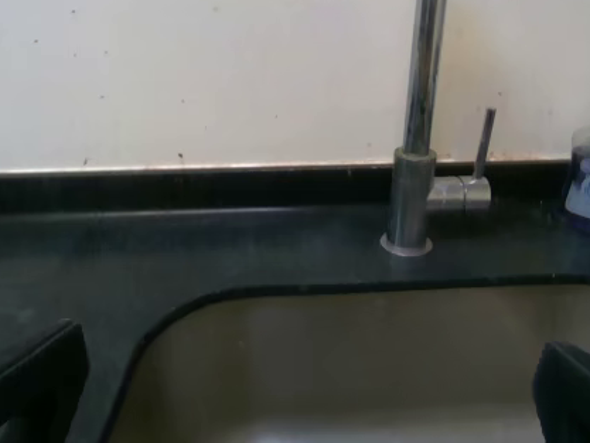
For alignment with the brushed steel sink basin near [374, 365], how should the TCP move sideways and vertically in the tool frame? (Unit: millimetres) 52mm to the right, 254mm down
fingertips to the faucet under 160mm? No
how far till the fingertips are even with the brushed steel sink basin
(Unit: millimetres) 220mm
